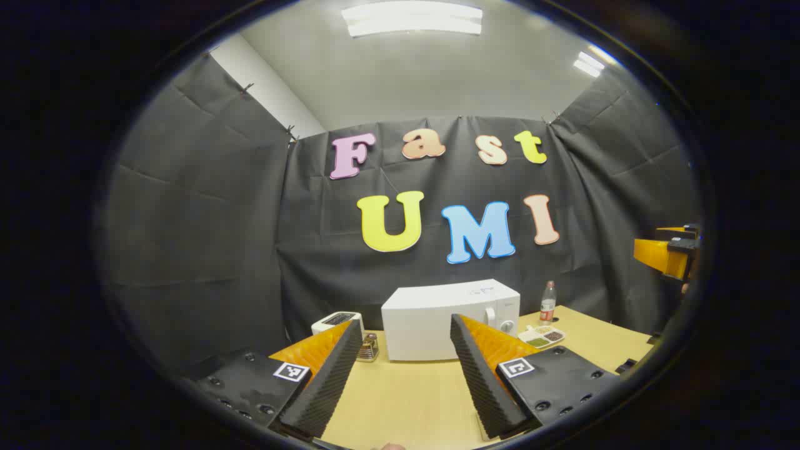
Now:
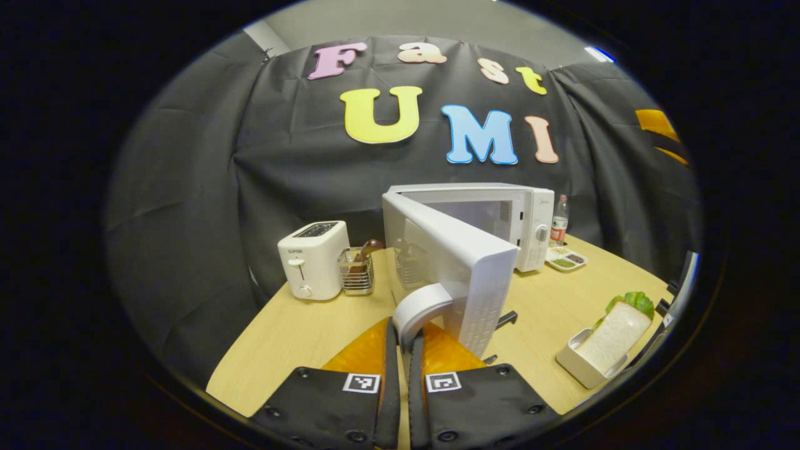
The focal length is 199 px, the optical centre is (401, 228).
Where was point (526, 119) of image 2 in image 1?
[525, 201]
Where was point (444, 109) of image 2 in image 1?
[444, 211]
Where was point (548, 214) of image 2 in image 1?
[513, 311]
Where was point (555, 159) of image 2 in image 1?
[555, 237]
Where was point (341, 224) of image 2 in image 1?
[358, 315]
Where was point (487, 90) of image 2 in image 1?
[485, 178]
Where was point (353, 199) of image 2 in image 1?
[370, 294]
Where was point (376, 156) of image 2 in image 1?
[389, 259]
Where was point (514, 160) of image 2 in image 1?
[511, 250]
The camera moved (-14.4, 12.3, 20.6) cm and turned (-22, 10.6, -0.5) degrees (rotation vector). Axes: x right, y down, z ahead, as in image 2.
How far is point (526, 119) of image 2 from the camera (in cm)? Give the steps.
Same point in image 1: (525, 201)
Lens distortion: too large to triangulate
Depth ~ 74.1 cm
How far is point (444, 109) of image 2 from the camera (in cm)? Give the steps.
Same point in image 1: (444, 211)
Lens distortion: too large to triangulate
Depth ~ 70.6 cm
